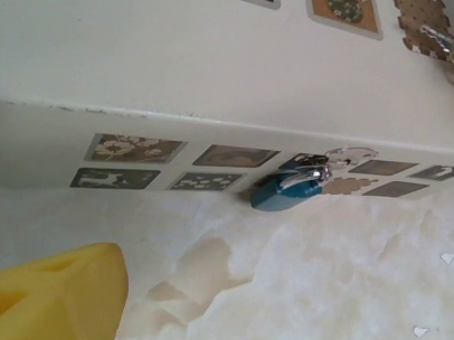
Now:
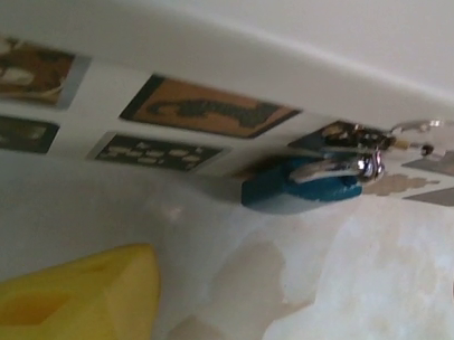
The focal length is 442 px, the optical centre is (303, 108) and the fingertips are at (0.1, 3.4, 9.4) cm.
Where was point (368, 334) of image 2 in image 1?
[293, 307]
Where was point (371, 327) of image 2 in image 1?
[296, 302]
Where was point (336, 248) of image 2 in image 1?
[270, 246]
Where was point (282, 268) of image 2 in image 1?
[229, 256]
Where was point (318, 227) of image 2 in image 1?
[257, 230]
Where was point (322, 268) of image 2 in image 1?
[259, 259]
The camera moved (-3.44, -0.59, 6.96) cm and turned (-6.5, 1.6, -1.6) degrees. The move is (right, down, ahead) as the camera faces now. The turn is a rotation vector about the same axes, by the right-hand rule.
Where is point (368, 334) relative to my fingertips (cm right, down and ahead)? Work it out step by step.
Same point in image 1: (293, 307)
Lens distortion: small
Without the rotation = (293, 307) rotated by (6.5, -1.6, 1.6) degrees = (277, 249)
Parallax in x = 277 - 368 = -91 px
Pixels from centre = 277 - 303 = -26 px
Depth = (focal length · move right - pixels from centre · move ahead) / parallax = (442 · (-3.44) - (-26) · 6.96) / (-91) = (-1520.48 - (-180.96)) / (-91) = -1339.52 / (-91) = 14.7 cm
Right of the camera = (x - centre x) · depth / focal length = (368 - 303) · 14.7 / 442 = 2.2 cm
Down from the camera = (y - centre y) · depth / focal length = (334 - 108) · 14.7 / 442 = 7.5 cm
Offset = (right, down, depth) - fingertips = (2.2, 7.5, 14.7) - (0.1, 3.4, 9.4) = (2.1, 4.1, 5.3) cm
Would closing now pinch that exact spot? no
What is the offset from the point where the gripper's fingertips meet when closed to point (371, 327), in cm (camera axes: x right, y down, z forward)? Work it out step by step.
Same point in image 1: (296, 302)
Lens distortion: small
Without the rotation = (296, 302) rotated by (6.5, -1.6, 1.6) degrees = (280, 245)
Parallax in x = 280 - 371 = -91 px
Pixels from centre = 280 - 303 = -23 px
Depth = (focal length · move right - pixels from centre · move ahead) / parallax = (442 · (-3.44) - (-23) · 6.96) / (-91) = (-1520.48 - (-160.08)) / (-91) = -1360.4 / (-91) = 14.9 cm
Right of the camera = (x - centre x) · depth / focal length = (371 - 303) · 14.9 / 442 = 2.3 cm
Down from the camera = (y - centre y) · depth / focal length = (327 - 108) · 14.9 / 442 = 7.4 cm
Offset = (right, down, depth) - fingertips = (2.3, 7.4, 14.9) - (0.1, 3.4, 9.4) = (2.2, 4.0, 5.5) cm
Would closing now pinch that exact spot? no
